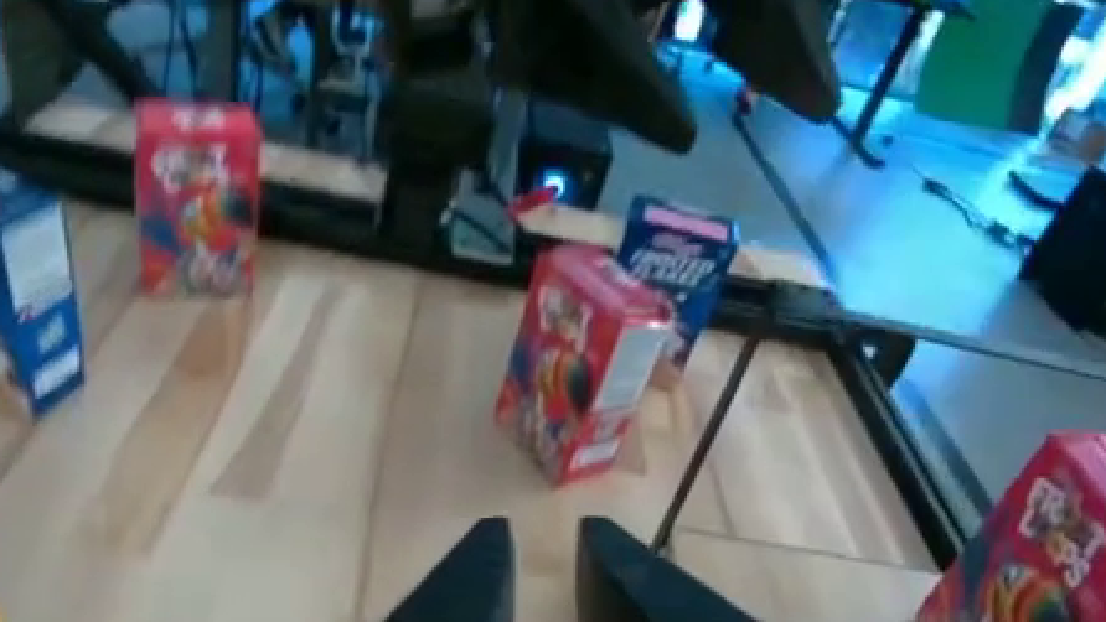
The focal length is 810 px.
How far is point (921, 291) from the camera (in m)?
3.035
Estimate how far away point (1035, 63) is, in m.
3.885
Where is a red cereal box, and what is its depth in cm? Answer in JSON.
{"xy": [596, 318], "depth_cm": 42.9}
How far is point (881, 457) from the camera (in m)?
0.579
